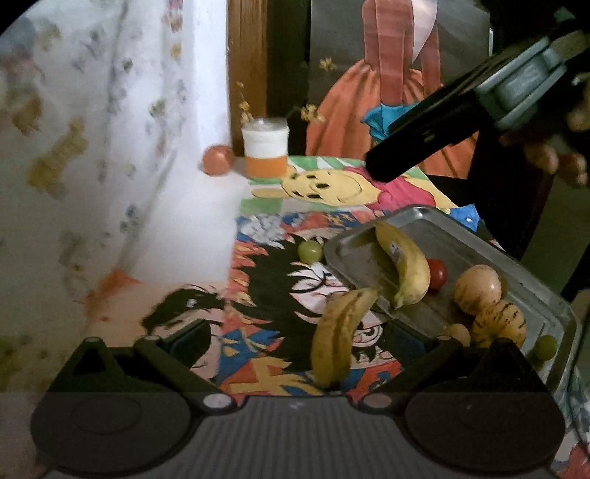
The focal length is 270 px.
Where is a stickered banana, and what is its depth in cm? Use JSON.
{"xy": [408, 258], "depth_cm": 24.6}
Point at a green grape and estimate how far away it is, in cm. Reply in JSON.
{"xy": [310, 251], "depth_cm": 29.5}
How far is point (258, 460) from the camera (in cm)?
4.0
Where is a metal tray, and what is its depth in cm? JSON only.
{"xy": [355, 257], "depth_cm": 30.7}
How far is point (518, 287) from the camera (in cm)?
25.2
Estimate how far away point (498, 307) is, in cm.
17.8
